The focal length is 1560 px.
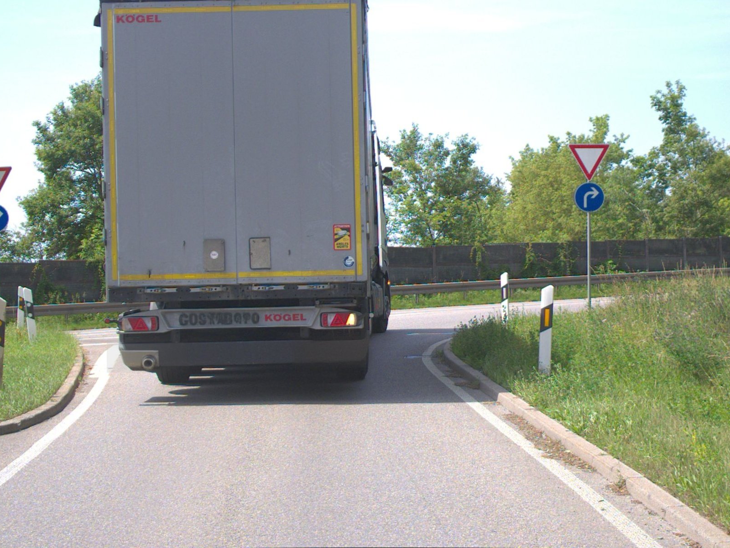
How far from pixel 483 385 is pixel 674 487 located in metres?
7.71

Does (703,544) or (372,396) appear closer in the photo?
(703,544)

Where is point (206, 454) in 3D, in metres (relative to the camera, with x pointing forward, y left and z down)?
(11.48, 1.16, 1.31)

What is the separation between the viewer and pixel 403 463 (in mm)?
11000

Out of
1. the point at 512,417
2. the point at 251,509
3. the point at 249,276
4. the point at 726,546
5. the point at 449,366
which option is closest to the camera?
the point at 726,546

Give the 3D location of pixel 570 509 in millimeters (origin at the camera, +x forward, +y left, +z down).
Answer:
(8865, -1166, 1327)

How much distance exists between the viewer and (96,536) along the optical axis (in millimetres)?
8401

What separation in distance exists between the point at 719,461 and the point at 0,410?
256 inches

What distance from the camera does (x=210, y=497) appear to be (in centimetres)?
943

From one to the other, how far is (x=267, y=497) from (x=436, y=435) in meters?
3.18

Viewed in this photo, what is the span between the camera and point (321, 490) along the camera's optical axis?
968 cm

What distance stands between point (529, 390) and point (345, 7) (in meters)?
3.99

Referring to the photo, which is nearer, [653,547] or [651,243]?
[653,547]

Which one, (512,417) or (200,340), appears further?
(200,340)

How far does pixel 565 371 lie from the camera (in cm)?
1633

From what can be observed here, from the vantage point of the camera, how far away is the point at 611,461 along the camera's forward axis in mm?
10267

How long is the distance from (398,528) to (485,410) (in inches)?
239

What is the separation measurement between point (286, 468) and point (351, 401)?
4.70m

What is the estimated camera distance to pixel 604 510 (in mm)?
8825

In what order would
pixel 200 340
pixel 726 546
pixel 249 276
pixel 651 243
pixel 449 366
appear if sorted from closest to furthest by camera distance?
pixel 726 546
pixel 249 276
pixel 200 340
pixel 449 366
pixel 651 243

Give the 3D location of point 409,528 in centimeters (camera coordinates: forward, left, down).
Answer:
(841, -24, 136)

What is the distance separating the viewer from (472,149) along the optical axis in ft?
197

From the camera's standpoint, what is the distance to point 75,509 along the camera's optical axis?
9122 mm
